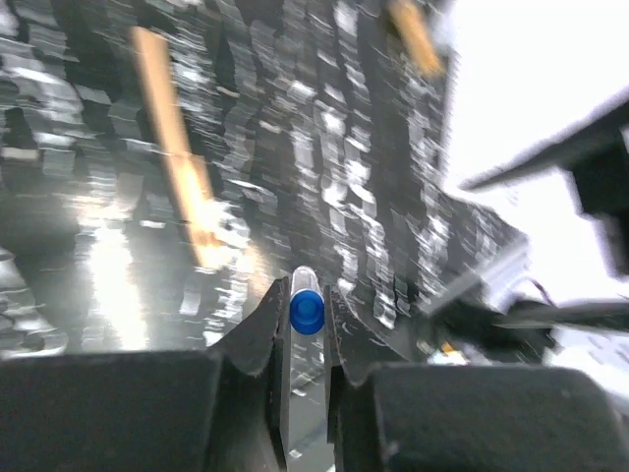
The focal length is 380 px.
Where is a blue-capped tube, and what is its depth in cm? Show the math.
Location: (307, 299)
Endpoints: (291, 300), (322, 300)
Apparent size = 322 - 291 = 31 px
Real size ≈ 1.1 cm
Depth = focal length × real size / apparent size = 380 × 1.1 / 31 = 13.5 cm
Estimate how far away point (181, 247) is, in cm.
30.5
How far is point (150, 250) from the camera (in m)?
0.29
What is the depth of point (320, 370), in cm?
42.0
